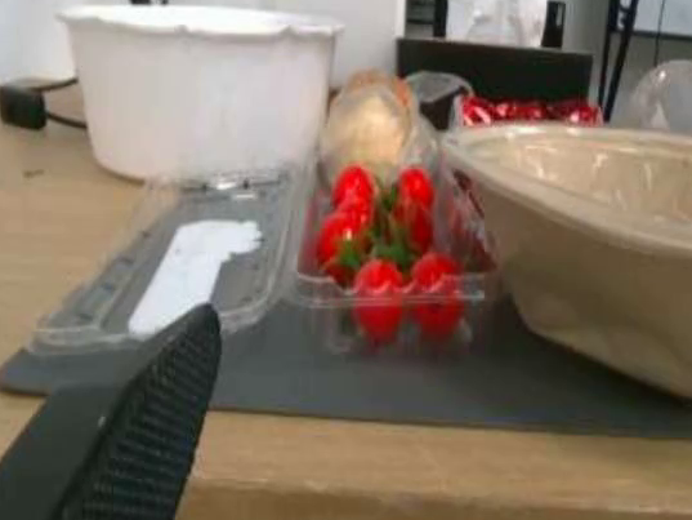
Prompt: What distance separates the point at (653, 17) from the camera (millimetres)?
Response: Approximately 2385 mm

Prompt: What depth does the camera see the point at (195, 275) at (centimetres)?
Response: Approximately 33.3 cm

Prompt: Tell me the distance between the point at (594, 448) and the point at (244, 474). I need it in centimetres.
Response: Approximately 12.4 cm

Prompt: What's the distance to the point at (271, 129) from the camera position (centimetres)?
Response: Approximately 48.3 cm

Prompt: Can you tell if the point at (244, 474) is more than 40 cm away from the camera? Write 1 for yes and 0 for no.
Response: 0

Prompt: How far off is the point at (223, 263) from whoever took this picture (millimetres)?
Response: Approximately 343 mm

